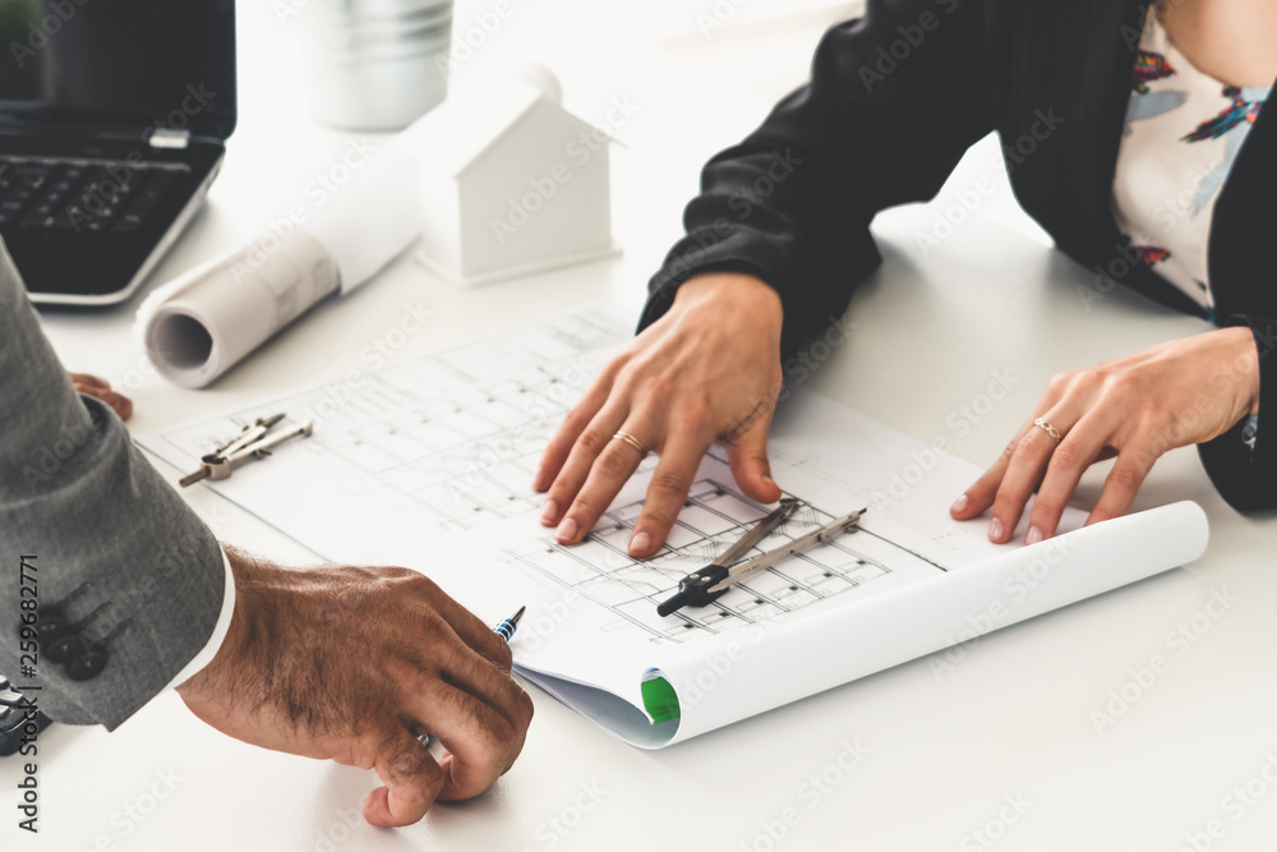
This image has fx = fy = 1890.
How far away from the viewer does the rolled blueprint at (285,270) sit?
About 1319 millimetres.
What's the minimum gripper opening that fits around the rolled blueprint at (285,270)?
About 61 millimetres.
From this vantage point, how far off is the blueprint at (602,600)?
About 1028 millimetres.
Is the white house model small enough across to fit a 200 millimetres opening? Return a boolean.
True
The drafting compass at (733,574) or the white house model, which one's closer?
The drafting compass.
